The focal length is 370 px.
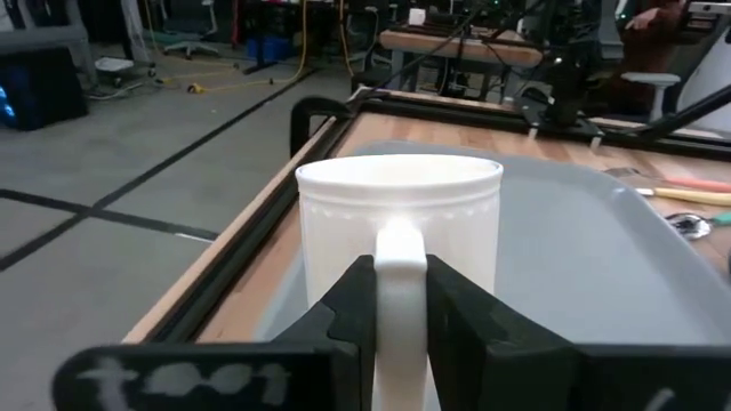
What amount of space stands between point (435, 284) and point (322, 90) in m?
4.29

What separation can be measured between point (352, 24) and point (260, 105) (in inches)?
54.40

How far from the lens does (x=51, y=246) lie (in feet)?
5.32

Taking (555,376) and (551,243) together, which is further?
(551,243)

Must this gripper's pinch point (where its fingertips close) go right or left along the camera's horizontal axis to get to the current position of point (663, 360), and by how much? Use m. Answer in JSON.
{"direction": "right", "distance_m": 0.018}

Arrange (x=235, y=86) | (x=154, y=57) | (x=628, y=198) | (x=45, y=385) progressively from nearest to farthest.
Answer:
(x=628, y=198) → (x=45, y=385) → (x=235, y=86) → (x=154, y=57)

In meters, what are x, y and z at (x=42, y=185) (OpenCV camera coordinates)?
(-1.814, -0.135, 2.040)

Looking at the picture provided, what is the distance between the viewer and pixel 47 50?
2.62m

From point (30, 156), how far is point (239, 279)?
288.8 cm

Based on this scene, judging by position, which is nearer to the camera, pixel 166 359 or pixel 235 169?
pixel 166 359

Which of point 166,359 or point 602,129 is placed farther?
point 602,129

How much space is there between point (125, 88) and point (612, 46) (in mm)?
4193

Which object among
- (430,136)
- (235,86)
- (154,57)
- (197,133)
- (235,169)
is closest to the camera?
(430,136)

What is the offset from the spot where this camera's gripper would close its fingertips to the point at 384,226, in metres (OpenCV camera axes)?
(-0.005, -0.014, 0.009)

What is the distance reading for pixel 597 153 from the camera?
61.6 centimetres

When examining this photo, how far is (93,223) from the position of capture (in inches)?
70.24

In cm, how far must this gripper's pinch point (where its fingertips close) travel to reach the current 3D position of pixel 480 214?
3.8

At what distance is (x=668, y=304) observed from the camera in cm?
31.2

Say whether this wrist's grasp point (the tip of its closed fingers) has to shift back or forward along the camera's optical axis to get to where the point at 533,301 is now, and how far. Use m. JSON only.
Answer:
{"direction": "forward", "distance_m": 0.195}

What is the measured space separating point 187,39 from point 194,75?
4.142ft

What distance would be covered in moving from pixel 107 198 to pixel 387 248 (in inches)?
92.80

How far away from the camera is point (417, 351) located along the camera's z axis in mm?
94

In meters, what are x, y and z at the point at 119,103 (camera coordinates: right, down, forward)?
(-2.227, -0.953, 3.280)

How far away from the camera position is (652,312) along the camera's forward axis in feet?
0.99

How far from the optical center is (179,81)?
4.05 meters

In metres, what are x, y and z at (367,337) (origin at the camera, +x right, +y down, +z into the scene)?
(0.000, 0.023, 0.066)

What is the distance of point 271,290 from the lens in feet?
0.95
